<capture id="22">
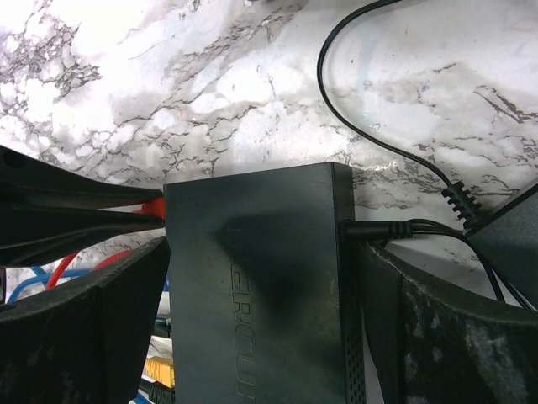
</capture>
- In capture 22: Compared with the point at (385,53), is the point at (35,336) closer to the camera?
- Yes.
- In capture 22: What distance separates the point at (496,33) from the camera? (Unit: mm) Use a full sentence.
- The point at (496,33) lies at roughly 124 millimetres from the camera.
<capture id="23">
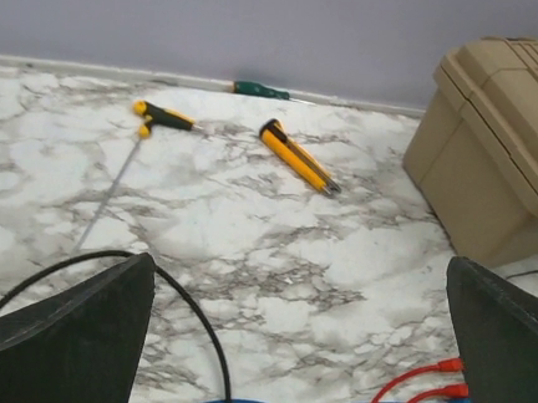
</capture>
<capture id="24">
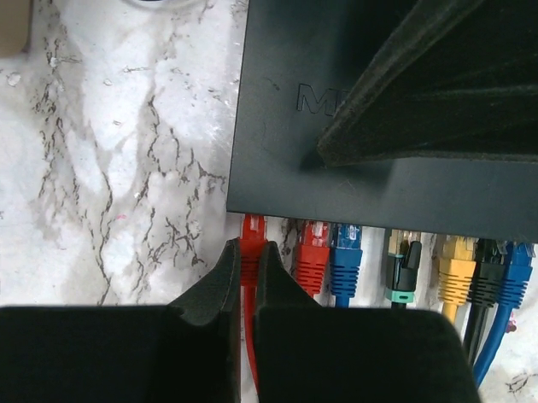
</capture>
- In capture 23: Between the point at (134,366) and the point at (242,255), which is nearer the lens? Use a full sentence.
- Of the point at (242,255) and the point at (134,366), the camera is closer to the point at (134,366).
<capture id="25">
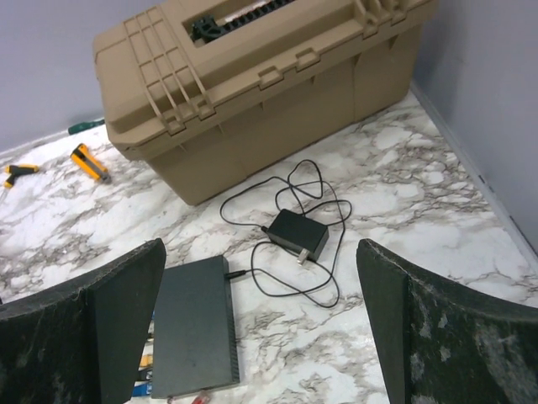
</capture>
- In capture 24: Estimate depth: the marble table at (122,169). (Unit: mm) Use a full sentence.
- The marble table at (122,169) has a depth from the camera of 154 millimetres.
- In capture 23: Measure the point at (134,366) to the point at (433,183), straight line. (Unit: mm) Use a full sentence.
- The distance of the point at (134,366) from the point at (433,183) is about 558 millimetres.
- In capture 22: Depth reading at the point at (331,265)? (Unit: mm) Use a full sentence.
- The picture puts the point at (331,265) at a depth of 130 millimetres.
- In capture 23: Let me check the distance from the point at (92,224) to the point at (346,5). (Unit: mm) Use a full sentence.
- The distance separating the point at (92,224) and the point at (346,5) is roughly 425 millimetres.
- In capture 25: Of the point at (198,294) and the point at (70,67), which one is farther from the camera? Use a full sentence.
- Given the point at (70,67) and the point at (198,294), the farther one from the lens is the point at (70,67).
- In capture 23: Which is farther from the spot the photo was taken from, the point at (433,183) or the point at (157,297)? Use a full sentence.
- Depth comparison of the point at (433,183) and the point at (157,297): the farther is the point at (433,183).
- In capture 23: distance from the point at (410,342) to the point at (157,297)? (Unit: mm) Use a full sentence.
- The real-world distance between the point at (410,342) and the point at (157,297) is approximately 275 millimetres.
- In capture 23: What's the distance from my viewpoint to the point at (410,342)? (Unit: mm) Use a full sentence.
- From where the picture was taken, the point at (410,342) is about 527 millimetres away.
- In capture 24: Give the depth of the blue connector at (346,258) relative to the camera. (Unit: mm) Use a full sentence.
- The blue connector at (346,258) lies at roughly 150 millimetres from the camera.
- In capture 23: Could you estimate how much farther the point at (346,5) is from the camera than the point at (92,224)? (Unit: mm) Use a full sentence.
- The depth gap between the point at (92,224) and the farther point at (346,5) is 111 millimetres.
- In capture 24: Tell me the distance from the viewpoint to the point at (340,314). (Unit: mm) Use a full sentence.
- The distance from the camera to the point at (340,314) is 34 millimetres.
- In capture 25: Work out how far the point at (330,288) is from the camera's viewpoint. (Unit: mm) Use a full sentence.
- By my estimate, the point at (330,288) is 419 millimetres from the camera.
